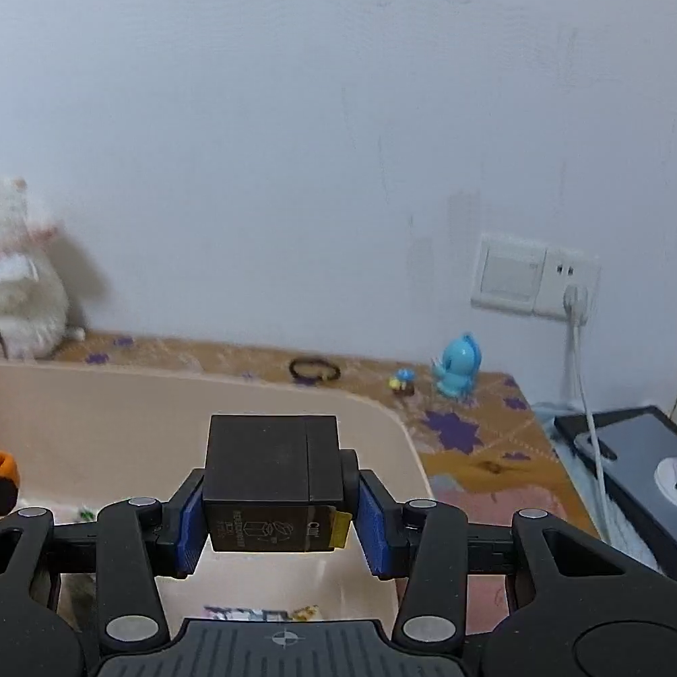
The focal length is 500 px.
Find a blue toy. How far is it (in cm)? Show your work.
Position in the image: (458, 364)
Endpoints: (447, 397), (466, 334)
Apparent size = sqrt((466 - 447)^2 + (397 - 334)^2) = 66 px
True size: about 7.5 cm
Distance = focal length * true size / apparent size = 500 * 7.5 / 66 = 56.8 cm
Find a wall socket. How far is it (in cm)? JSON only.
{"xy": [560, 281], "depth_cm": 56.9}
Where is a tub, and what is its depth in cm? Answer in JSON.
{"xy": [126, 384], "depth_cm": 30.8}
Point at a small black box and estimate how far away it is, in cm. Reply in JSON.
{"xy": [272, 486], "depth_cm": 12.2}
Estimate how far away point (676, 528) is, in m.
0.402
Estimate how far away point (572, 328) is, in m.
0.596
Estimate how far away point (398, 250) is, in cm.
57.9
